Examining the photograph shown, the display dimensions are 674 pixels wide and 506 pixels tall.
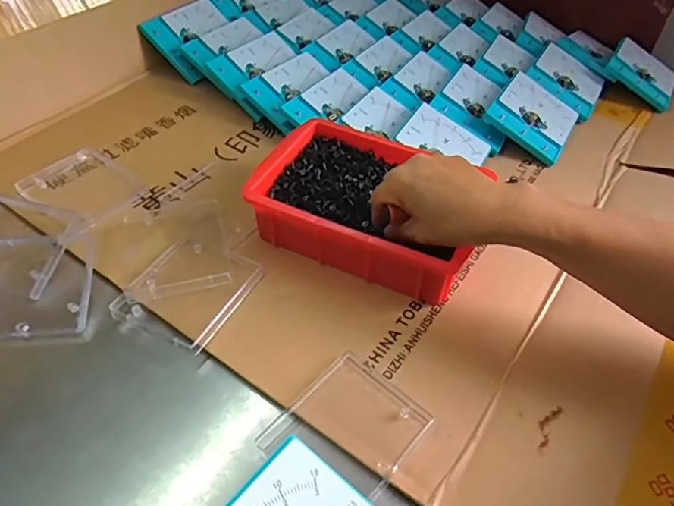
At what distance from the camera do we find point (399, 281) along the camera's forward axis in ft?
1.37

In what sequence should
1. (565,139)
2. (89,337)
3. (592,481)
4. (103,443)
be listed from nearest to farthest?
(592,481)
(103,443)
(89,337)
(565,139)

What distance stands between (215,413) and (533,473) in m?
0.23

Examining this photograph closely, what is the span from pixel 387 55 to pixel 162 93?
293mm

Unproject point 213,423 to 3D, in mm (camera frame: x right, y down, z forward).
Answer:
(-89, 124, 360)

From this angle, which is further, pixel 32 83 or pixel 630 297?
pixel 32 83

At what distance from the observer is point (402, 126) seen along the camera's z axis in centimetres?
53.3

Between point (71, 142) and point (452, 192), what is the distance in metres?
0.44

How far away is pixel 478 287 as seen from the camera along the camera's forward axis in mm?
432

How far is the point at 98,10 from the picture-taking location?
609 millimetres

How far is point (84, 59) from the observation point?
61.3cm

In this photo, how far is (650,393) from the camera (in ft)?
1.15

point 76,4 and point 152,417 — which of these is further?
point 76,4

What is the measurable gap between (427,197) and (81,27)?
0.50m

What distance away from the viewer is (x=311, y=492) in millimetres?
268

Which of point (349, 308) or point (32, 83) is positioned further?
point (32, 83)

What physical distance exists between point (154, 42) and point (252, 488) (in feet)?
1.89

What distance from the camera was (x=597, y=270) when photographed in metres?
0.33

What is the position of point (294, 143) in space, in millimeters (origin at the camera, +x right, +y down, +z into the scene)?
(-40, -106, 475)

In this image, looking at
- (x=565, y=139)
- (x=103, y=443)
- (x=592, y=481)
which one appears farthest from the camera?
(x=565, y=139)

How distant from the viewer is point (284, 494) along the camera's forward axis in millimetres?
266

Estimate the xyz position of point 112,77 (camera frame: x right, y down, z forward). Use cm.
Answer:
(-28.3, -22.2, 63.3)

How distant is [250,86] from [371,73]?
0.509 feet
